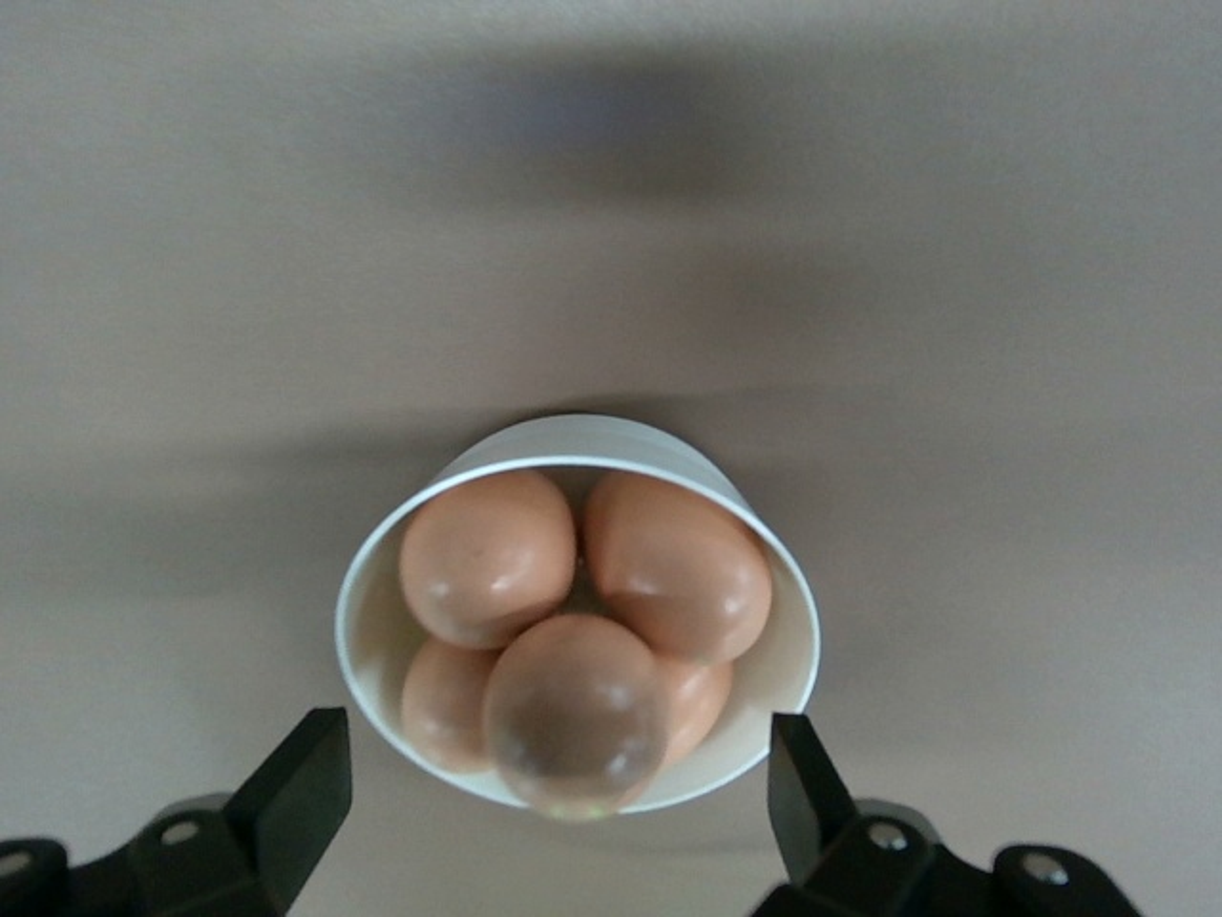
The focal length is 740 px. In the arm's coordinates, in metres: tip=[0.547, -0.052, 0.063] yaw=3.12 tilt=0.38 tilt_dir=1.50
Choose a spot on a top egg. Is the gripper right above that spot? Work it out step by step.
Top egg: at (573, 711)
Going straight down, the gripper lands at: (567, 730)
Gap right in the image ≈ 0.003 m
Gap up in the image ≈ 0.011 m
Image right, in the arm's axes = (cos(yaw), sin(yaw)) = (cos(3.12), sin(3.12)) = (-1.000, 0.022)
Image up, in the arm's axes = (-sin(yaw), cos(yaw)) = (-0.022, -1.000)
Move = gap right × image right + gap up × image up = 0.003 × (-1.000, 0.022) + 0.011 × (-0.022, -1.000) = (-0.003, -0.011) m
Goal = tip + move = (0.547, -0.052) + (-0.003, -0.011) = (0.544, -0.063) m
Distance to move = √((-0.003)² + (-0.011)²) = 0.011 m
Lined up (within 0.02 m)? 0.011 < 0.02, so yes
